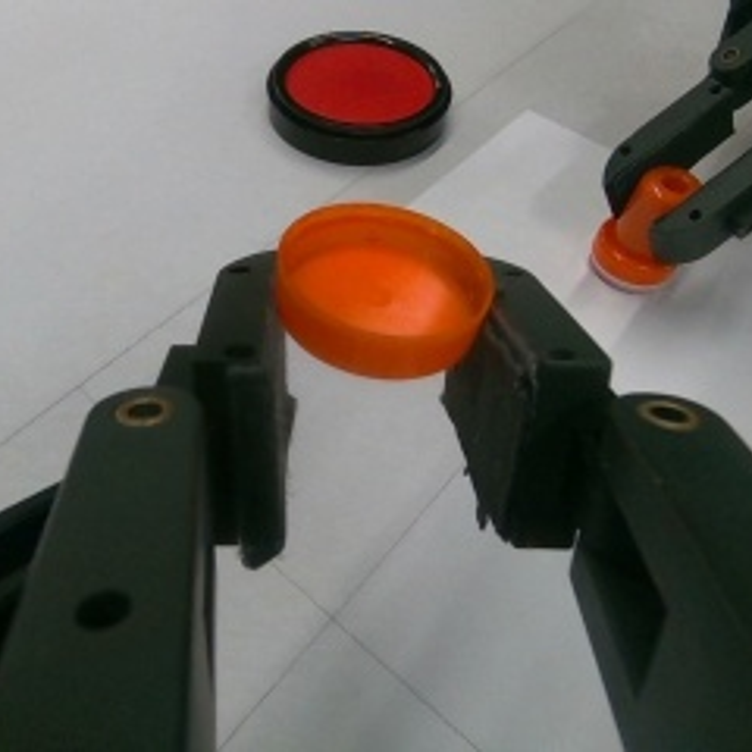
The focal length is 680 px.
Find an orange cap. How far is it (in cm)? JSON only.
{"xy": [380, 289], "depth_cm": 10.0}
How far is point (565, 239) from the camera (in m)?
0.226
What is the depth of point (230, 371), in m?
0.078
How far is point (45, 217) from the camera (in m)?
0.223
